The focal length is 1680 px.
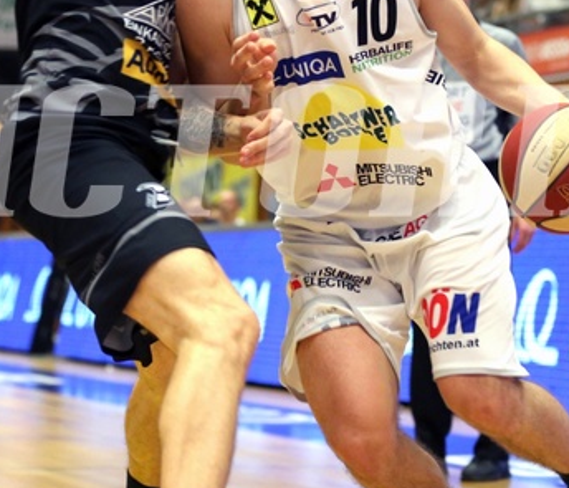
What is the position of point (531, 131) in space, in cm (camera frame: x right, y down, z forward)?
(67, -30, 451)

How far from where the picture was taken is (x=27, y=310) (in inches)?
690

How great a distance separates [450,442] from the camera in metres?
9.10

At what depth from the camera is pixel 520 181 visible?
15.0 feet

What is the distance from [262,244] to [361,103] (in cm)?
860

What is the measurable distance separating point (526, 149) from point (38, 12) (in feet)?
4.55

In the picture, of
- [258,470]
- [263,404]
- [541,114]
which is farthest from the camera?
[263,404]

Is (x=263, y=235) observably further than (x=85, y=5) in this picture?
Yes

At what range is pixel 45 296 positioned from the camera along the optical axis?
56.2 ft

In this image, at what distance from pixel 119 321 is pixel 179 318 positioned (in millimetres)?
259

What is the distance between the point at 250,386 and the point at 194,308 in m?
9.82

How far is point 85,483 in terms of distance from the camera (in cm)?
725

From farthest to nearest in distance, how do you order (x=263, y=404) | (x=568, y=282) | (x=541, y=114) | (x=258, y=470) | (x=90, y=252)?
(x=263, y=404) > (x=568, y=282) > (x=258, y=470) > (x=541, y=114) > (x=90, y=252)

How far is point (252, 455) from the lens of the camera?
8.45 meters

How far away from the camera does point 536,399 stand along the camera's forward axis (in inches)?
167

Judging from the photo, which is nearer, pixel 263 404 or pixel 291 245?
pixel 291 245

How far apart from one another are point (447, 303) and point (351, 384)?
322mm

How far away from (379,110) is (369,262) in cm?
40

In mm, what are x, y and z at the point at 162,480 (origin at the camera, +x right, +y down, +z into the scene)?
(-249, 484, 3470)

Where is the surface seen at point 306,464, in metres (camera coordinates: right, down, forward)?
(0.11, 1.06, 8.15)

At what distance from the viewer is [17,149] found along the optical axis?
3.97 meters

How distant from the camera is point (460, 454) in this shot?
8.53 meters

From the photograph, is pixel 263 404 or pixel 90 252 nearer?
pixel 90 252
